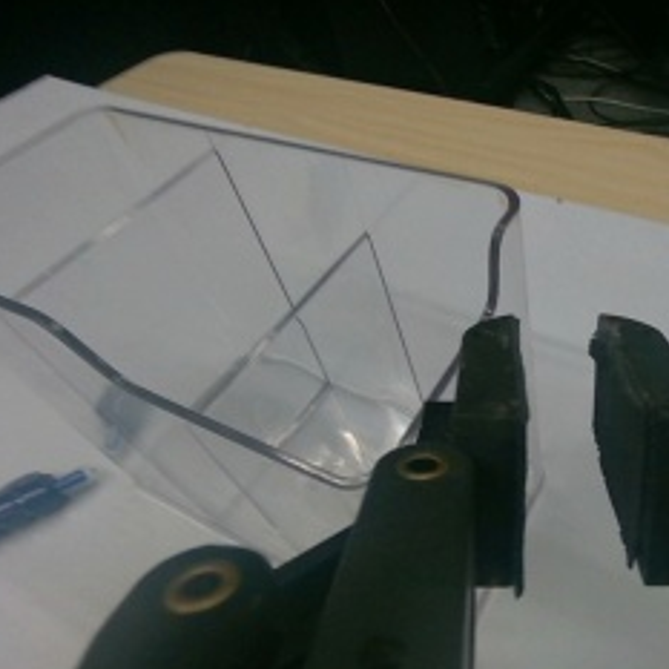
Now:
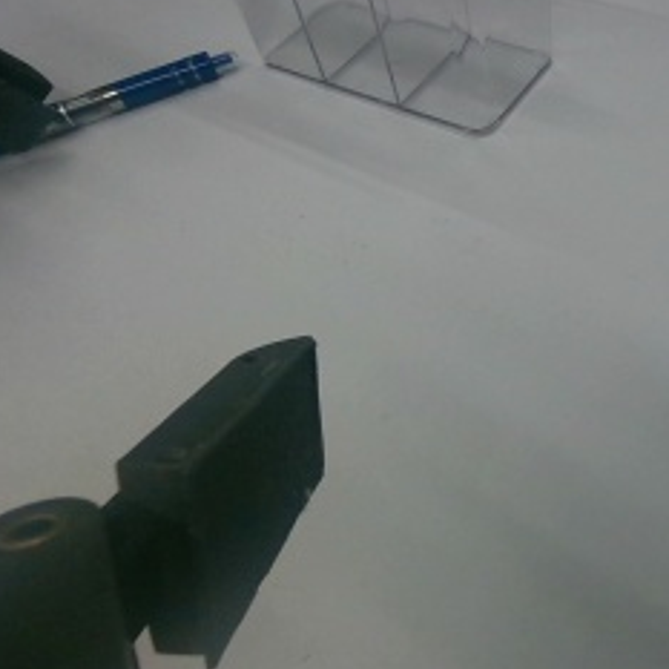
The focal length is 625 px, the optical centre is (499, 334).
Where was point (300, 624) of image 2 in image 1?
out of view
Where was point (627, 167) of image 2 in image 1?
out of view
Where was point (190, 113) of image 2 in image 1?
[5, 584]
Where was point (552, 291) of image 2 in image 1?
out of view
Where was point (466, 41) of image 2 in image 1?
hidden
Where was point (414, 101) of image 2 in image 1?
hidden
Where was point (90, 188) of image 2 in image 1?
out of view
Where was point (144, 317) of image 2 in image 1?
out of view
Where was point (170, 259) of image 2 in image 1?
out of view
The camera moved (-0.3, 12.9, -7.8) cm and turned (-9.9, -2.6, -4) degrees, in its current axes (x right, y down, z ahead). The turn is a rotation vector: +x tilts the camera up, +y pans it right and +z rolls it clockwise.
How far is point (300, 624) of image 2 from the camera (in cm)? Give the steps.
In image 1: out of view, so can't triangulate
Depth by eye: about 15.5 cm
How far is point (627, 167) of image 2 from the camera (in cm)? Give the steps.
In image 1: out of view, so can't triangulate
Depth by eye: about 23.2 cm
